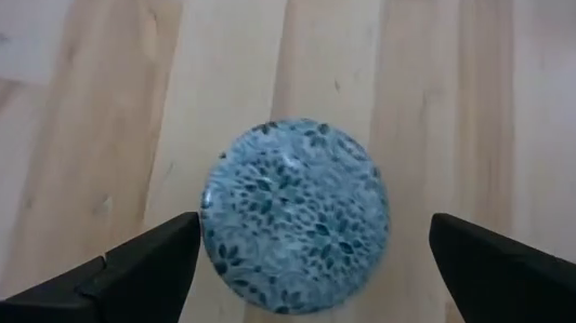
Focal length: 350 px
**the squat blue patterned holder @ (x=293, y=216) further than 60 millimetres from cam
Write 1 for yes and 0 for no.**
1

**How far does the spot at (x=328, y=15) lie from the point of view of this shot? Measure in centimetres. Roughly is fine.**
About 16 centimetres

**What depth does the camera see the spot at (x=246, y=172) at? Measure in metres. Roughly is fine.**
About 0.10 metres

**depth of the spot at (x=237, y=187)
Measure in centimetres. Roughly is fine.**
About 10 centimetres

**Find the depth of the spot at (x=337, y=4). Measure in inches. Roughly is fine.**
About 6 inches

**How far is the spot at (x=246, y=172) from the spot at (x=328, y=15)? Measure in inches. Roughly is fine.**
About 4 inches

